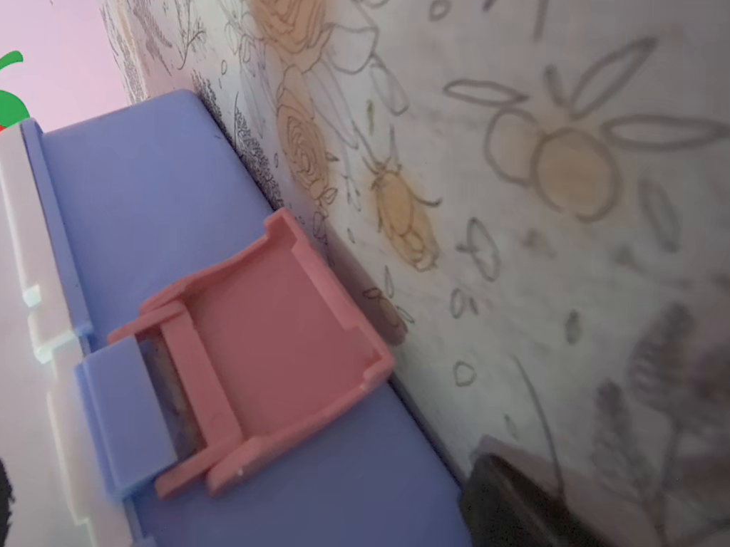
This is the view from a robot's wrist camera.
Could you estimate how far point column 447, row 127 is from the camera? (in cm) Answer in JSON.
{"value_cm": 7.6}

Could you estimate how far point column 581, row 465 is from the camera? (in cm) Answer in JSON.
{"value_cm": 8.7}

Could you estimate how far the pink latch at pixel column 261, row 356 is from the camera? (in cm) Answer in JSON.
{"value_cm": 12.2}

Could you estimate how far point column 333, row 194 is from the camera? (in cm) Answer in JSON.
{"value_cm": 11.8}

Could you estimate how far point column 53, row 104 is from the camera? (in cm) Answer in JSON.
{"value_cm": 43.6}

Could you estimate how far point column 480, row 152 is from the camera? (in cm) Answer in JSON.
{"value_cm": 7.2}

